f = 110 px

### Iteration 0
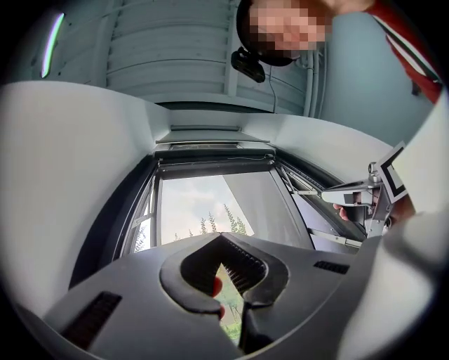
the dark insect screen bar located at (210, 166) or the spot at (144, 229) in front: the spot at (144, 229)

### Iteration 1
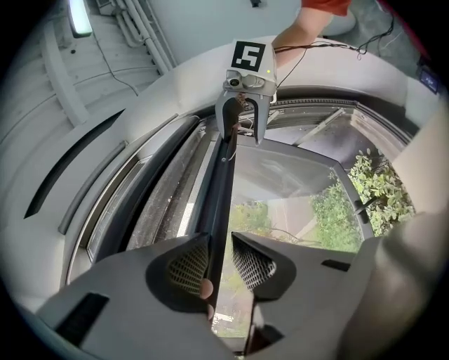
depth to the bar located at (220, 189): 0.139 m
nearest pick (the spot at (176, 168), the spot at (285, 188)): the spot at (176, 168)

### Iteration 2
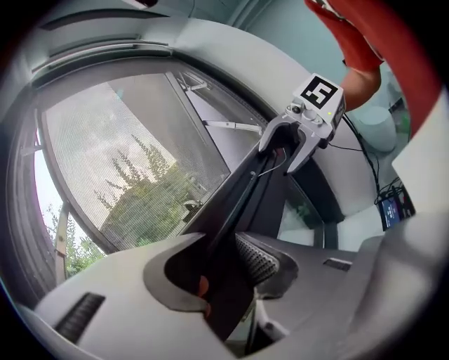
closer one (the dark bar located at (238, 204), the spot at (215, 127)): the dark bar located at (238, 204)
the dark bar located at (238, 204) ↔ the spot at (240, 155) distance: 0.507 m
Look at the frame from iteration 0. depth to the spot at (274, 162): 0.636 m
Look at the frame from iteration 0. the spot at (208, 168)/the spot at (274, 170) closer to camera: the spot at (208, 168)
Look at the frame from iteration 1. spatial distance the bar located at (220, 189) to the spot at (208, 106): 0.467 m
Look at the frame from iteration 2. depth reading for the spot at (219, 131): 0.551 m
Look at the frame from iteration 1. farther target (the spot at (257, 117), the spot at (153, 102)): the spot at (153, 102)
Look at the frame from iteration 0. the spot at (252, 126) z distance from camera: 0.926 m
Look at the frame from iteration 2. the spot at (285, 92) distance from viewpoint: 0.330 m
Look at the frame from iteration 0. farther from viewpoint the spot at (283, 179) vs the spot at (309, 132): the spot at (283, 179)
